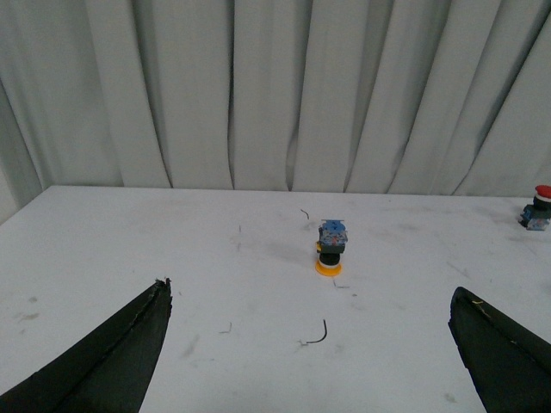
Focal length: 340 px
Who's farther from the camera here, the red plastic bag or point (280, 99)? no red plastic bag in view
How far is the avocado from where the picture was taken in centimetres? no avocado in view
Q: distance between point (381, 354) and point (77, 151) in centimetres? 61.8
